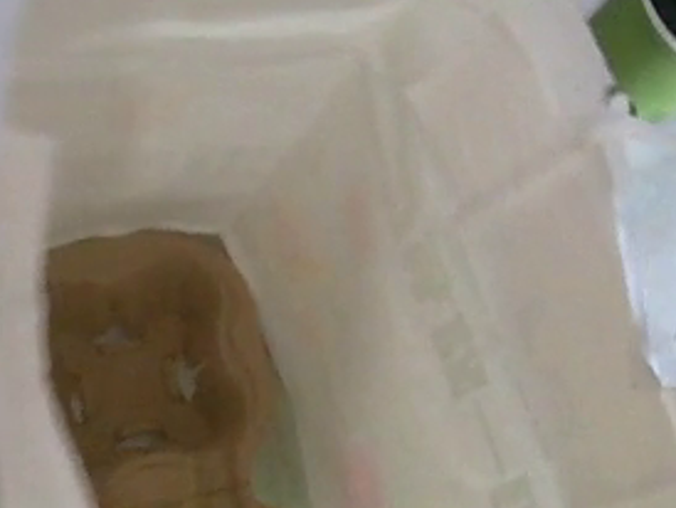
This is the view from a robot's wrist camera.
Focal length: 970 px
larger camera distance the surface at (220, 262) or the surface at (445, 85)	The surface at (220, 262)
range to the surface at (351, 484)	34 centimeters
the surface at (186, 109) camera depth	29 centimeters
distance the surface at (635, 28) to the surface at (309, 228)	23 centimeters
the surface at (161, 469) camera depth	36 centimeters
